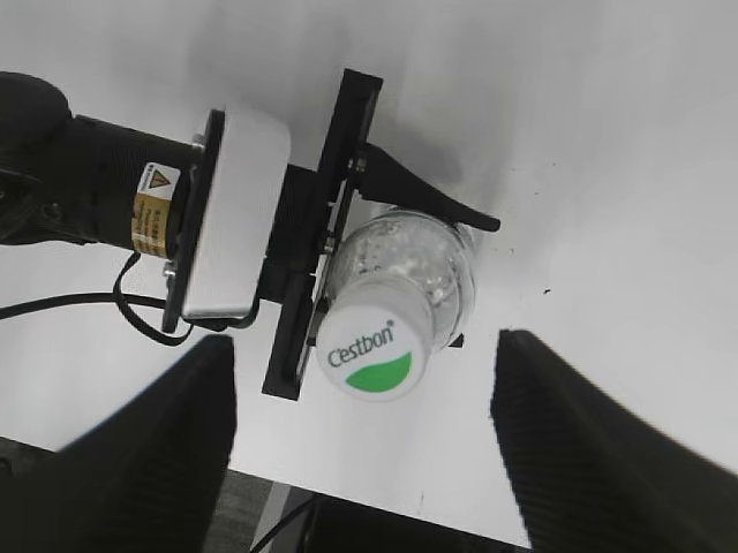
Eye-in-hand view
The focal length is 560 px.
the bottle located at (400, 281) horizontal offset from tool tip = 1.1 cm right
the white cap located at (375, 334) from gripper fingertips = 2.9 cm
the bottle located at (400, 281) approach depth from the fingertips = 4.6 cm
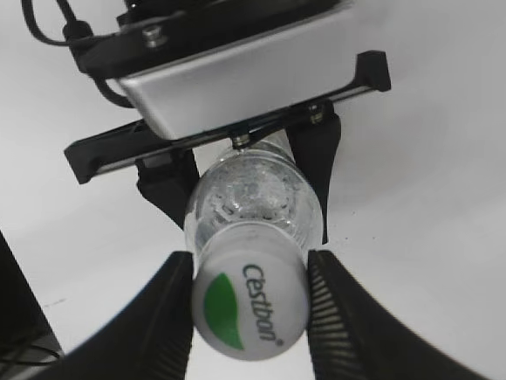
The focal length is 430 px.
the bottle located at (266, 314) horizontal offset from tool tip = 0.3 cm right
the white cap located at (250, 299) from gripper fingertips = 1.7 cm
